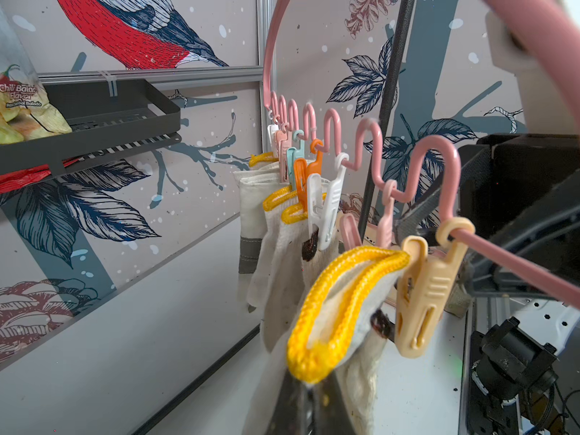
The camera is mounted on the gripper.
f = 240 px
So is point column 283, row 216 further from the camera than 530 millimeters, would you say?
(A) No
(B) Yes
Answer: (A) No
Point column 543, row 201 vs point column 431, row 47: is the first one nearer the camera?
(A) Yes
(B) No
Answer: (A) Yes
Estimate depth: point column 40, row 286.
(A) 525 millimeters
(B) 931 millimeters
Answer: (A) 525 millimeters
